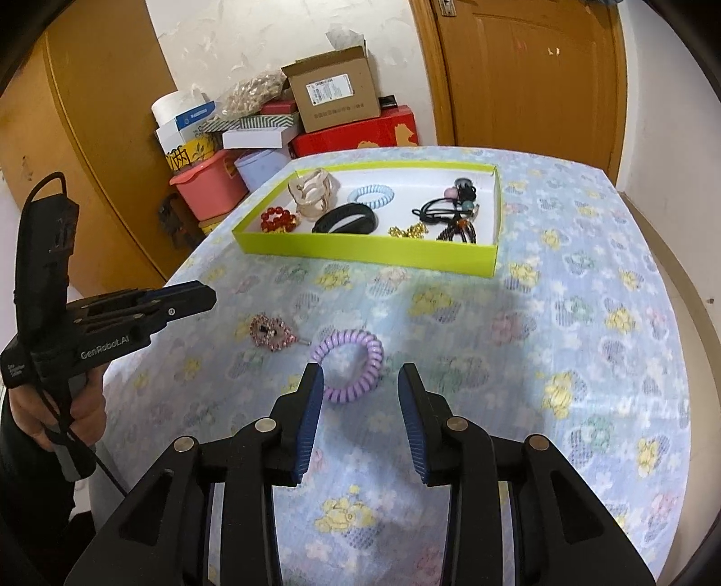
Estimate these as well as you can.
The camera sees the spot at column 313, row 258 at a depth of 272 millimeters.
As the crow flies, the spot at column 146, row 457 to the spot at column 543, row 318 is 343 millimeters.
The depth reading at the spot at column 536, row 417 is 129 millimeters.
